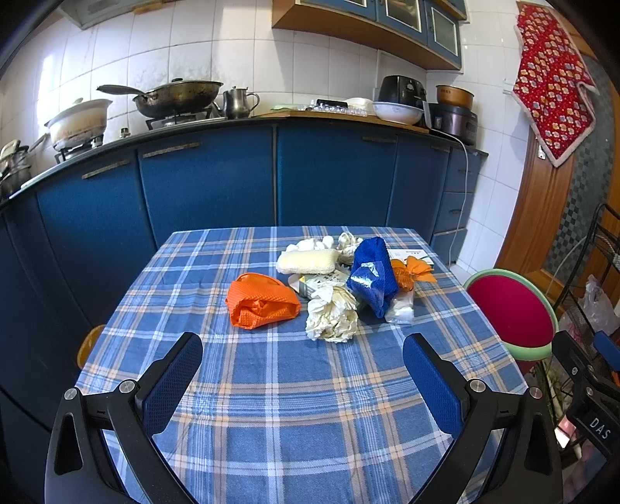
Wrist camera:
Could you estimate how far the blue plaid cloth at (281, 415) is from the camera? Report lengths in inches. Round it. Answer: I'd say 7in.
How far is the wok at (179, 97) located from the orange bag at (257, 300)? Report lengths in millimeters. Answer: approx 700mm
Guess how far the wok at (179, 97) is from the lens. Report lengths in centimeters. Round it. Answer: That's 53cm.
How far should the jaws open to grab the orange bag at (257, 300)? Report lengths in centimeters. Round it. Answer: That'd be about 8cm.
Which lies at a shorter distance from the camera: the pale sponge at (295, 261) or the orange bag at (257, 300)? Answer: The orange bag is closer to the camera.
